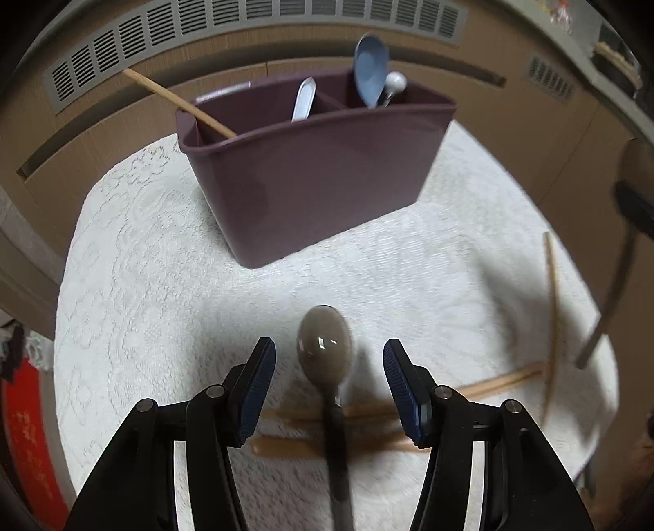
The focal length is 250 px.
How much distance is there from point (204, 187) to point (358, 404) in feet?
0.50

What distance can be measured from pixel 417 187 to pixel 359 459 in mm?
214

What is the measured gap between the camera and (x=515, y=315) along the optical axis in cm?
17.3

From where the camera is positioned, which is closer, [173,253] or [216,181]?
[216,181]

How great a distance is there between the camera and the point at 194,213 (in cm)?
20.7

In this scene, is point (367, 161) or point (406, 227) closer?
point (367, 161)

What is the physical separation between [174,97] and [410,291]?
215 millimetres

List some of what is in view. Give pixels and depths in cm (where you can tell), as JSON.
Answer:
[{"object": "white spoon", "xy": [303, 100], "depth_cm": 14.4}, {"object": "plum plastic utensil caddy", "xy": [311, 172], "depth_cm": 13.1}, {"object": "white lace tablecloth", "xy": [135, 262]}, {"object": "blue plastic spoon", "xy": [370, 68], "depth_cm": 14.9}, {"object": "wooden chopstick", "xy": [180, 102], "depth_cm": 11.0}]

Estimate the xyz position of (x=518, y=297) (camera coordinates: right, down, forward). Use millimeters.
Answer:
(175, 20, 181)

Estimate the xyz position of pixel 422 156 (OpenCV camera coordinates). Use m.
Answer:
(0.073, -0.092, 0.167)

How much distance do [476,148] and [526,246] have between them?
0.19 metres

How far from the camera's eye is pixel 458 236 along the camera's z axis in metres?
0.21

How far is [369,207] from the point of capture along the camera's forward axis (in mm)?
191

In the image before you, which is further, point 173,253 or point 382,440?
point 173,253

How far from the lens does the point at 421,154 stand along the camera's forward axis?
0.17 meters

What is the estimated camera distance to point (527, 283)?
18.9 centimetres

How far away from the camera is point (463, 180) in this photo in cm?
25.2

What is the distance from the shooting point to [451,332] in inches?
6.50
